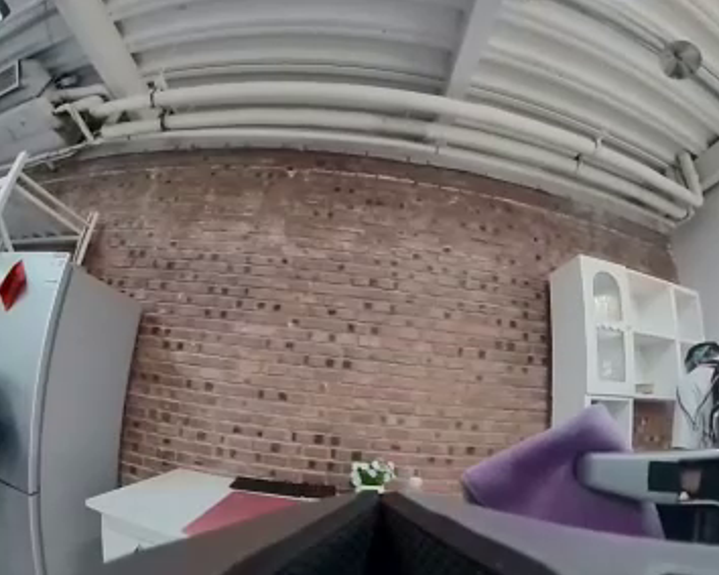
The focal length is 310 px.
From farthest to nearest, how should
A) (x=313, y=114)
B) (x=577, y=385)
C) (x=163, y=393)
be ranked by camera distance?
(x=313, y=114) → (x=163, y=393) → (x=577, y=385)

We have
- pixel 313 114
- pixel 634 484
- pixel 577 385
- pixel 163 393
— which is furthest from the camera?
pixel 313 114

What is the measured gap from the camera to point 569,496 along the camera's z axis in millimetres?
152

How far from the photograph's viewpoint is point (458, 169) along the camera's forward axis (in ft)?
6.011

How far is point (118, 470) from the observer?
1.139m

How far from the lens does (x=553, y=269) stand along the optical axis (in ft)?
5.347

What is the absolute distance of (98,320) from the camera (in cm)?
106.1

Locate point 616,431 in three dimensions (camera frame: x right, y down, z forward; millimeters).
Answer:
(186, 97, 161)

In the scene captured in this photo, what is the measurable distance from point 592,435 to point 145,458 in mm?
1728

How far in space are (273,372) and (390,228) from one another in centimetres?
95.2

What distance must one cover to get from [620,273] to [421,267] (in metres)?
1.047

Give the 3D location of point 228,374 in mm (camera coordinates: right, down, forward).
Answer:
(-621, 393, 1341)

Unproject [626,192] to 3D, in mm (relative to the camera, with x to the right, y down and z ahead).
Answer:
(1689, -696, 1588)

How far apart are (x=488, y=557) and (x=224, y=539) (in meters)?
0.068

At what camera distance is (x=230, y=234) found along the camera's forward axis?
1.595m

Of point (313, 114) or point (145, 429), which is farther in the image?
point (313, 114)

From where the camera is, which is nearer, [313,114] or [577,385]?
[577,385]

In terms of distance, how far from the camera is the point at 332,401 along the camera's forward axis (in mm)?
1320

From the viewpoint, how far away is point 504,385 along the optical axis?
54.20 inches

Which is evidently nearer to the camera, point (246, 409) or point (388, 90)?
point (246, 409)

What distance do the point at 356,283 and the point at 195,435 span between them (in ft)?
3.499

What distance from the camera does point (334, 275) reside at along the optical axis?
1537mm

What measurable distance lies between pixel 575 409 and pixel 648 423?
2.649 feet
